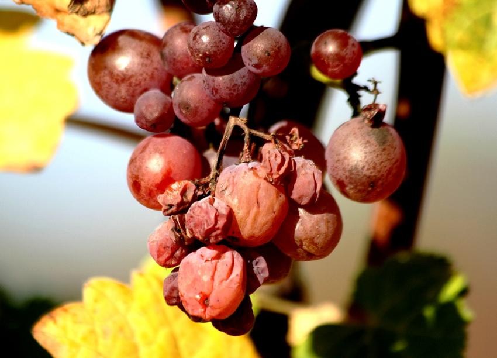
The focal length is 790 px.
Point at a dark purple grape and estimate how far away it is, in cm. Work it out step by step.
Location: (366, 160)
Edges: (348, 120), (383, 198)
Size in the image = √((383 - 348)² + (198 - 120)²) = 85 px
Physical size ≈ 1.6 cm
Distance from the camera = focal length × physical size / size in the image = 790 × 1.6 / 85 = 14.9 cm
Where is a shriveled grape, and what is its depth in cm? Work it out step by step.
Location: (252, 203)
Edges: (237, 165), (266, 241)
Size in the image = √((266 - 237)² + (241 - 165)²) = 81 px
Physical size ≈ 1.4 cm
Distance from the camera = focal length × physical size / size in the image = 790 × 1.4 / 81 = 13.7 cm
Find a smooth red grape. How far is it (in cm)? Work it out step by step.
Location: (127, 68)
Edges: (95, 91), (160, 44)
Size in the image = √((160 - 95)² + (91 - 44)²) = 80 px
Physical size ≈ 1.6 cm
Distance from the camera = focal length × physical size / size in the image = 790 × 1.6 / 80 = 15.8 cm
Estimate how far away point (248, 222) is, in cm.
13.6
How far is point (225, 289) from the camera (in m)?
0.134
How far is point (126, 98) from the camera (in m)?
0.160
